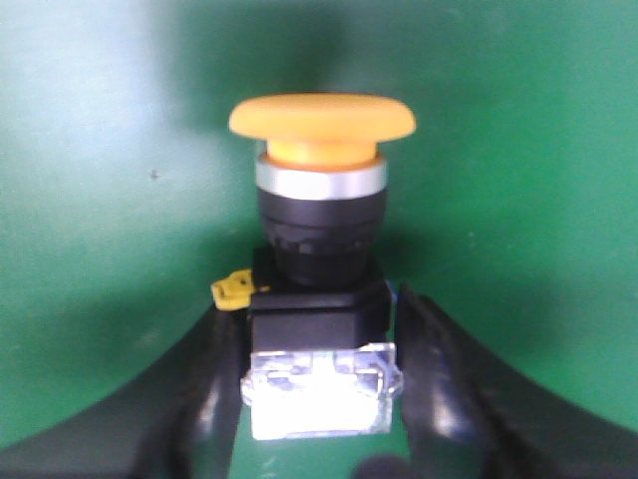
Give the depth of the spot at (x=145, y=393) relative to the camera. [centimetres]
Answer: Close to 7.5 centimetres.
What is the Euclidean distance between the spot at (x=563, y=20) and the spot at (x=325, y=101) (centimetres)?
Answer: Estimated: 6.4 centimetres.
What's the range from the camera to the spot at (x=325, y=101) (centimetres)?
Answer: It's 9.7 centimetres away.
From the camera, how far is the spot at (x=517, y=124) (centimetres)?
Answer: Roughly 12.2 centimetres.
